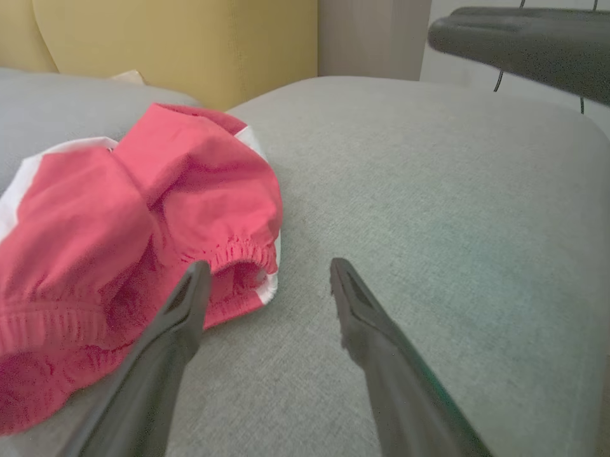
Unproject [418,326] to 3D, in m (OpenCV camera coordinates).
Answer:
(0.064, 0.056, 0.183)

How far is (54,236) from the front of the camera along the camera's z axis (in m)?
0.113

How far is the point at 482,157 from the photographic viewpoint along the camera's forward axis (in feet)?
1.075

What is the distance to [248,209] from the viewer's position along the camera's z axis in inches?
7.43

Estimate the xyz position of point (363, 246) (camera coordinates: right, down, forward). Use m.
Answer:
(0.041, 0.013, 0.224)

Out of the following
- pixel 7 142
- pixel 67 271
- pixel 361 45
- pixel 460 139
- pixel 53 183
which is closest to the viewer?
pixel 67 271

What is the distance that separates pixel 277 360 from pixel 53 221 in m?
0.123

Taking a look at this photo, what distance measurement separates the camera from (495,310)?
0.198 meters

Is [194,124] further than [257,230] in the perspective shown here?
Yes

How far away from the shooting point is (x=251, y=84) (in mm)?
697

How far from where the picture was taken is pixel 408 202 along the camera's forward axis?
10.48 inches

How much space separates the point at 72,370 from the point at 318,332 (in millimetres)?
123

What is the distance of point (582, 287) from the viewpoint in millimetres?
220

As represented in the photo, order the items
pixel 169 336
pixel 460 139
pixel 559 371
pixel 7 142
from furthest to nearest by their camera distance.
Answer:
pixel 7 142 → pixel 460 139 → pixel 559 371 → pixel 169 336

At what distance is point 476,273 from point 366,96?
35.1 cm

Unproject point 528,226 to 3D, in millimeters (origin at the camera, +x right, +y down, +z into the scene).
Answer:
(173, -1, 257)

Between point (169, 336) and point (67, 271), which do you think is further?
point (67, 271)

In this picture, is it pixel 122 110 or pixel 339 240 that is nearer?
pixel 339 240

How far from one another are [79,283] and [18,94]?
103.5 cm

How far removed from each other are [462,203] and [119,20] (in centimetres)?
97.5

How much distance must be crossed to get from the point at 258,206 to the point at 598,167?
353mm

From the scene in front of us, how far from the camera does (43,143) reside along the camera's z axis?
0.491 meters

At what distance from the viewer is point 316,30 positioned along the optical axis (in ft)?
2.640
